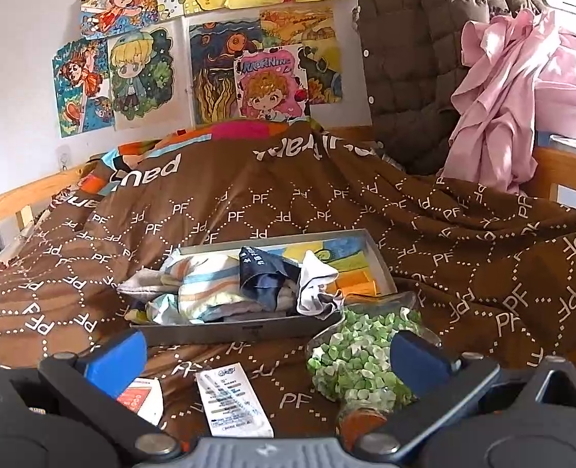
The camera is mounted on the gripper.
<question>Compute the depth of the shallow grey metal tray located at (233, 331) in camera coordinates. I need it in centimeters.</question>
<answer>47 centimeters</answer>
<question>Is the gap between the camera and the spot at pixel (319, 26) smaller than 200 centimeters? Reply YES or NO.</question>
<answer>YES</answer>
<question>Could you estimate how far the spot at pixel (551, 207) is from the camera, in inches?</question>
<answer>17 inches</answer>
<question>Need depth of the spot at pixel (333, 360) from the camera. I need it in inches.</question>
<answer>15 inches</answer>
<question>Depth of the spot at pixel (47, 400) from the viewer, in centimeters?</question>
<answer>7 centimeters</answer>
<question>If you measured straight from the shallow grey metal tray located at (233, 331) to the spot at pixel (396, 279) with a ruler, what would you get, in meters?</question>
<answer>0.24 meters</answer>
